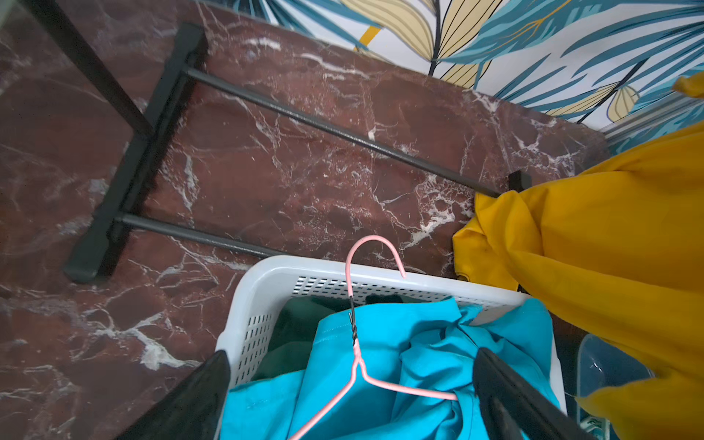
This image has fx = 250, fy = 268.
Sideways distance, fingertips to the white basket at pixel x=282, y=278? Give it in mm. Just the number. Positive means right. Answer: -64
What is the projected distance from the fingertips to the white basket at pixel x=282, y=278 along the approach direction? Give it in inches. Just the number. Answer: 4.6
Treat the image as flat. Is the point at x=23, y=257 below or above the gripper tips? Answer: above
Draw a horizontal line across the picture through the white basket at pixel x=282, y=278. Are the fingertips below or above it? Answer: below
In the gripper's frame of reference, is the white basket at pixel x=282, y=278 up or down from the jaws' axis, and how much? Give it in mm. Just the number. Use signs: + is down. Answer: 61
